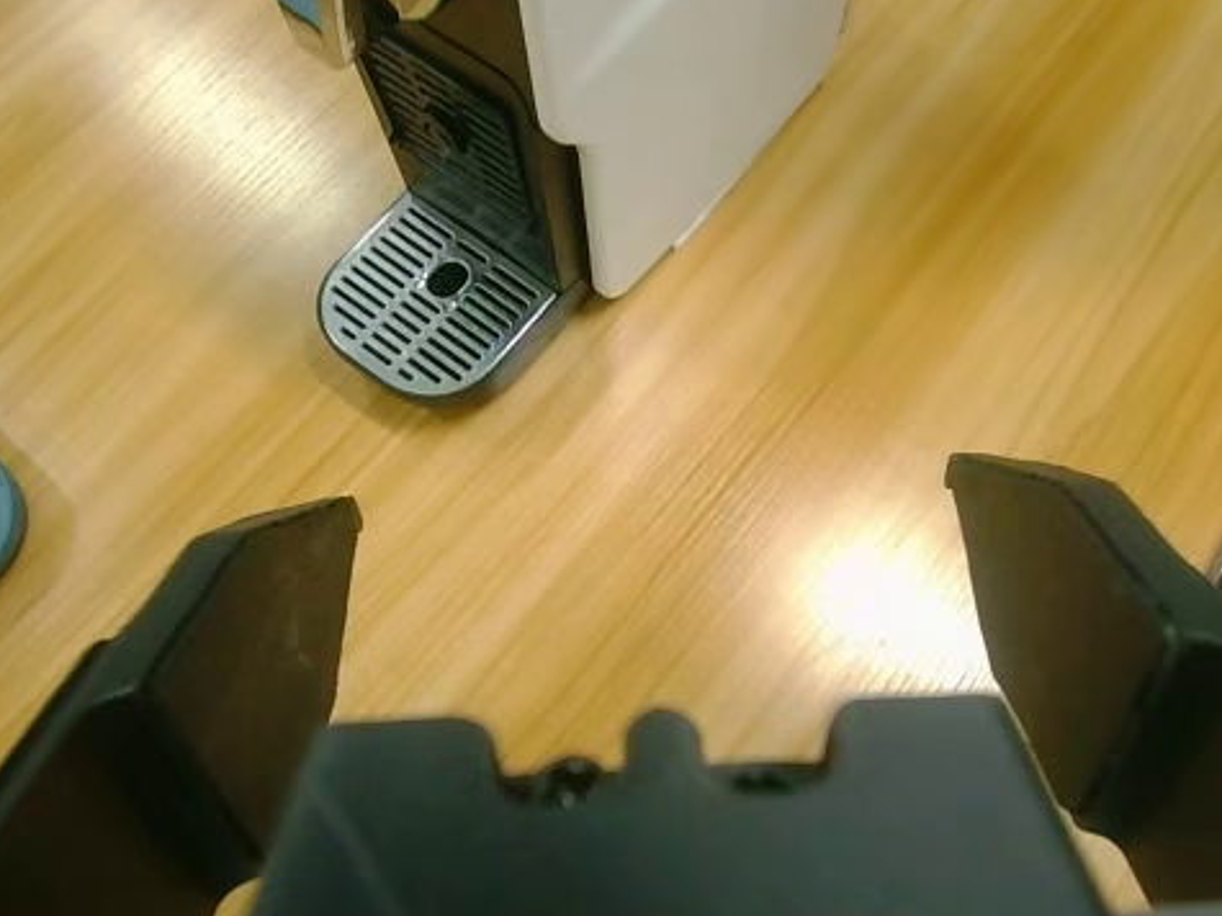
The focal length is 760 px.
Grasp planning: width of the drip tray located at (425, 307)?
The span of the drip tray located at (425, 307) from edge to edge is 8.8cm.
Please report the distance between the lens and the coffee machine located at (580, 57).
The estimated depth of the coffee machine located at (580, 57) from the camera is 21.4cm.
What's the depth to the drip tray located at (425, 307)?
The drip tray located at (425, 307) sits 31.5cm from the camera.
